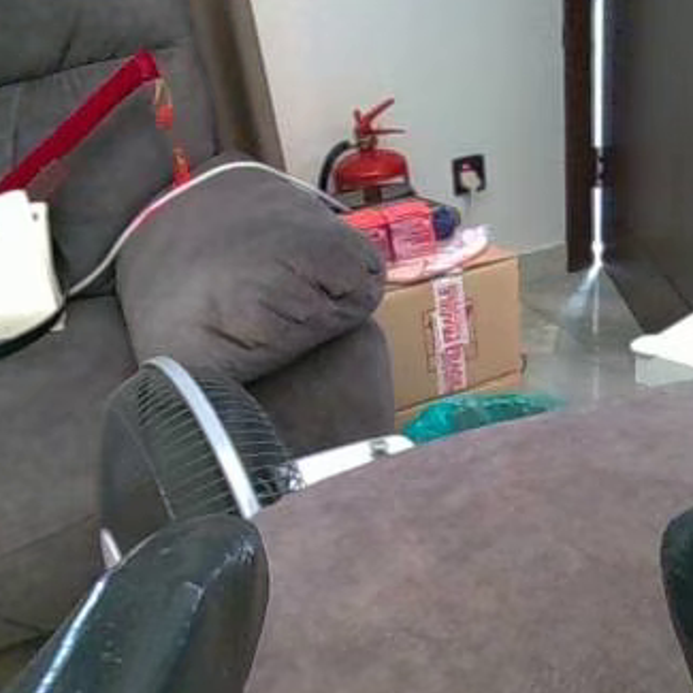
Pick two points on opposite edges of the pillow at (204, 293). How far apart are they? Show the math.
True size ≈ 25.4 cm
Opposite edges: (130, 334), (338, 222)
Size in the image = sqrt((338 - 130)^2 + (334 - 222)^2) = 236 px
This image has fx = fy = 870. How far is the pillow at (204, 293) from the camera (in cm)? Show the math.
Depth = focal length * true size / size in the image = 870 * 25.4 / 236 = 93.6 cm
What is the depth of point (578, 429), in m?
0.496
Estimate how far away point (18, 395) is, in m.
0.949
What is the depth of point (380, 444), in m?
0.776
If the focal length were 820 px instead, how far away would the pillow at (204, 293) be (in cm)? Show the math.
Depth = focal length * true size / size in the image = 820 * 25.4 / 236 = 88.3 cm
